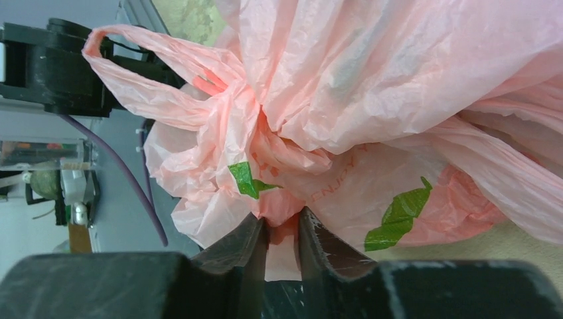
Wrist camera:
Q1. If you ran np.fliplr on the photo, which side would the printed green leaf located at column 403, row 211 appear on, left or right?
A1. left

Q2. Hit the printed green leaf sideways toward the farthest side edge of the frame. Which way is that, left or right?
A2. left

